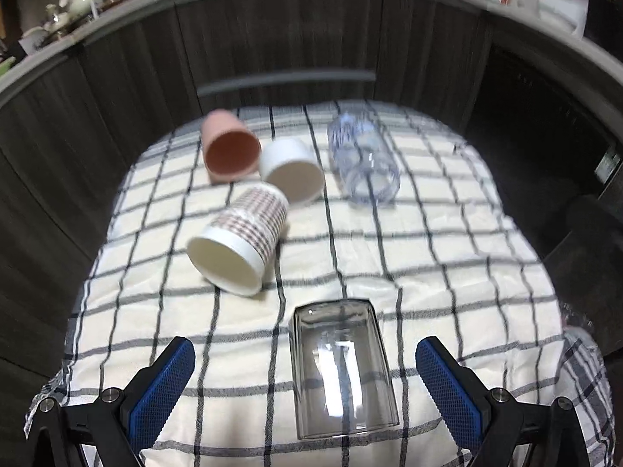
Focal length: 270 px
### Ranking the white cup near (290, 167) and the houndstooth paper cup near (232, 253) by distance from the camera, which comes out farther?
the white cup

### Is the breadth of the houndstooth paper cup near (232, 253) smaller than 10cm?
yes

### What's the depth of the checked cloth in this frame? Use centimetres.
approx. 25.6cm

